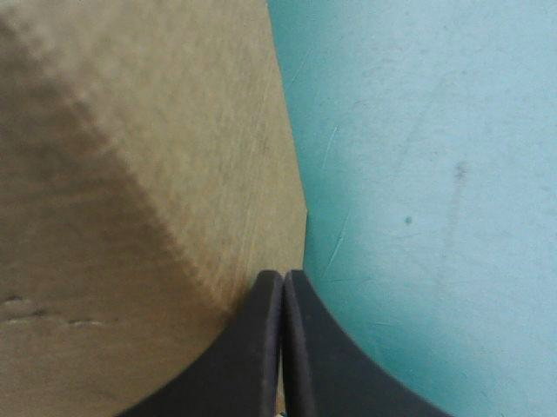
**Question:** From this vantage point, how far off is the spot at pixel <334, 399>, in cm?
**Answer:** 6 centimeters

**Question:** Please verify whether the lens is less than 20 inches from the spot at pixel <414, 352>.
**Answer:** yes

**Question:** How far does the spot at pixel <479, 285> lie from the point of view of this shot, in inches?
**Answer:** 8 inches

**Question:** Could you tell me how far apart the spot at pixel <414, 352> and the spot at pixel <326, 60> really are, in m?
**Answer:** 0.17 meters

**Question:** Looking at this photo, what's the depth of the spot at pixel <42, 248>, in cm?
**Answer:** 8 centimeters

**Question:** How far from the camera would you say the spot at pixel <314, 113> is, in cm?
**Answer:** 26 centimeters

